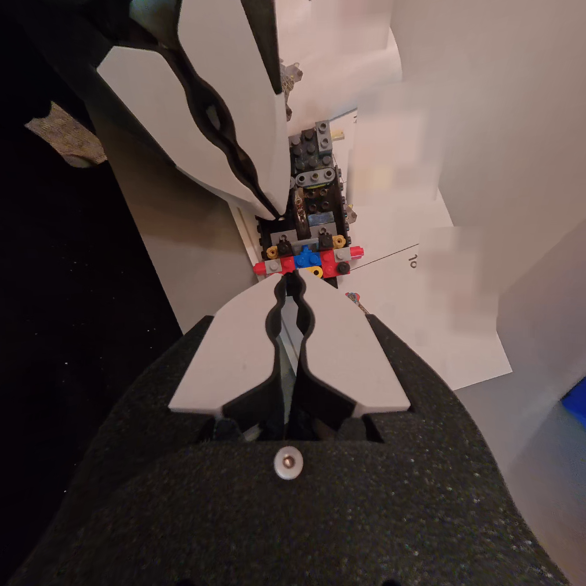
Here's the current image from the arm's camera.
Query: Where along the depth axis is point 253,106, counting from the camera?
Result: 0.103 m from the camera.
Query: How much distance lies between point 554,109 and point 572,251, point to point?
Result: It's about 0.087 m.
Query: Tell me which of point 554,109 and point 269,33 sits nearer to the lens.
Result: The closer one is point 269,33.
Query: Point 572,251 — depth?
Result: The depth is 0.151 m.
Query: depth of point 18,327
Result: 0.145 m or so.
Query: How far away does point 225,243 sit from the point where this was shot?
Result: Its depth is about 0.165 m.
